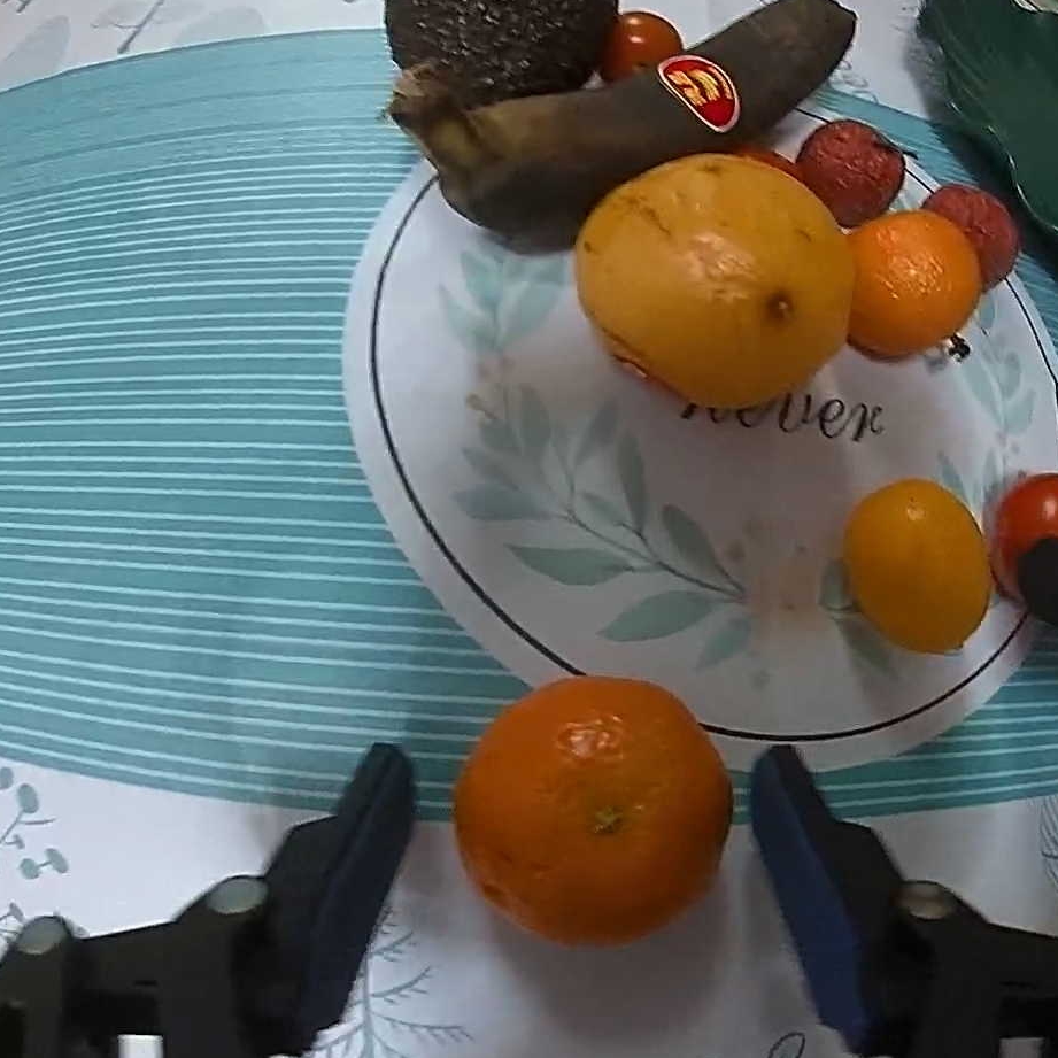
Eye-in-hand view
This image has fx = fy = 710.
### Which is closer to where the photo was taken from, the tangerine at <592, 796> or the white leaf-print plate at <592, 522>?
The tangerine is in front.

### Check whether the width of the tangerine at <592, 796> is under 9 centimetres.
Yes

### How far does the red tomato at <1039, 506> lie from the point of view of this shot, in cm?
The depth is 13.7 centimetres.

